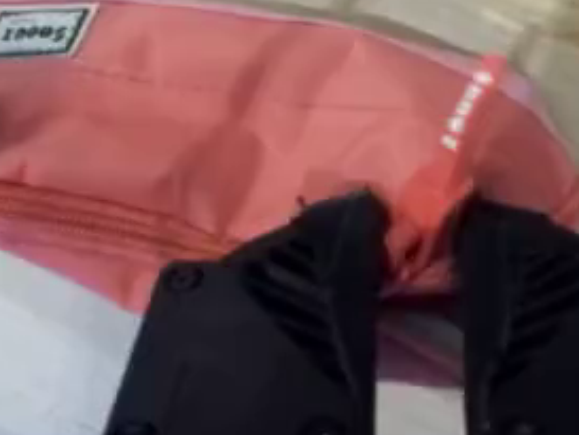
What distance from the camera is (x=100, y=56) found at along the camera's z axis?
243 mm

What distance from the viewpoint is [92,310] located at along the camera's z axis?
1.053 feet

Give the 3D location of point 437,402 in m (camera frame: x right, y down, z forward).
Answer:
(0.056, 0.069, 0.291)

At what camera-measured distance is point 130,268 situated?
231mm

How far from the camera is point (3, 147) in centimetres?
22.4

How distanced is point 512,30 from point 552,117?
0.105 ft

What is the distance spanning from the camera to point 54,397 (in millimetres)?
339

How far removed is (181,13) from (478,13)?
3.68 inches

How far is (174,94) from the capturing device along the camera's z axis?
0.235 m

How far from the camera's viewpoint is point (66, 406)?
1.111 ft

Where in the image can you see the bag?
(196, 143)

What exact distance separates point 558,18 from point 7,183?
0.169 meters

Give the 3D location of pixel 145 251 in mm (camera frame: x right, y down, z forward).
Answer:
(-40, 9, 230)

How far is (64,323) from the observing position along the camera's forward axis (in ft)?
1.070

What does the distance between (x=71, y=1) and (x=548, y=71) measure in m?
0.151
